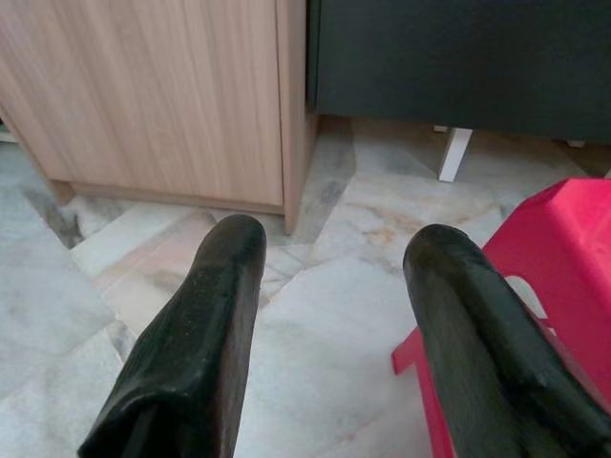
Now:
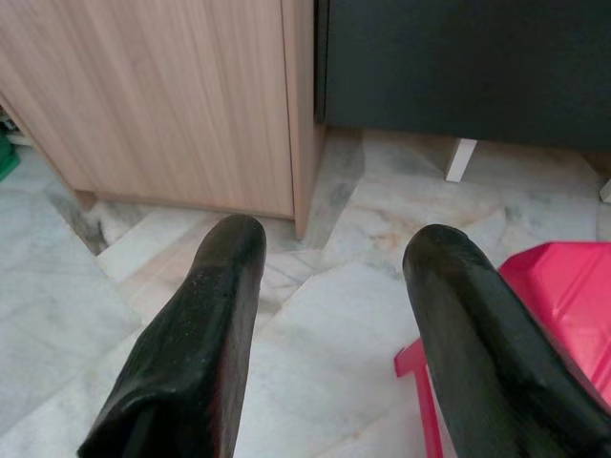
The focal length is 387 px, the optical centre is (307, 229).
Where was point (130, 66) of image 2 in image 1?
[115, 31]
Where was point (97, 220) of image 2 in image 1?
[74, 214]
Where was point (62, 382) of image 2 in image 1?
[19, 381]
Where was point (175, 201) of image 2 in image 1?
[158, 192]
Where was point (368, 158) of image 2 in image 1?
[360, 159]
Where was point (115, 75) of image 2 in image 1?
[99, 42]
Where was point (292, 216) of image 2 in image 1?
[282, 210]
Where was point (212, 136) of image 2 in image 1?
[199, 113]
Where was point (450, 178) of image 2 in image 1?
[443, 178]
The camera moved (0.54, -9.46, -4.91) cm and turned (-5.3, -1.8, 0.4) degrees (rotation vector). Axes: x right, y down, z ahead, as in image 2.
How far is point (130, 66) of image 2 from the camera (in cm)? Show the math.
Same point in image 1: (115, 31)
Lens distortion: small
With the camera's turn undone = (115, 31) rotated by (5.3, 1.8, -0.4) degrees = (119, -12)
Disparity in y = -12 - 66 = -78 px
Pixels from centre = -12 - 229 = -241 px
Depth = (focal length × move down - pixels from centre × move ahead) / disparity = (387 × (-9.46) - (-241) × (-4.91)) / (-78) = (-3661.02 - 1183.31) / (-78) = -4844.33 / (-78) = 62.1 cm
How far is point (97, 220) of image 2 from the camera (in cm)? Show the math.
Same point in image 1: (74, 214)
Lens distortion: small
With the camera's turn undone = (74, 214) rotated by (5.3, 1.8, -0.4) degrees = (88, 180)
Disparity in y = 180 - 220 = -40 px
Pixels from centre = 180 - 229 = -49 px
Depth = (focal length × move down - pixels from centre × move ahead) / disparity = (387 × (-9.46) - (-49) × (-4.91)) / (-40) = (-3661.02 - 240.59) / (-40) = -3901.61 / (-40) = 97.5 cm
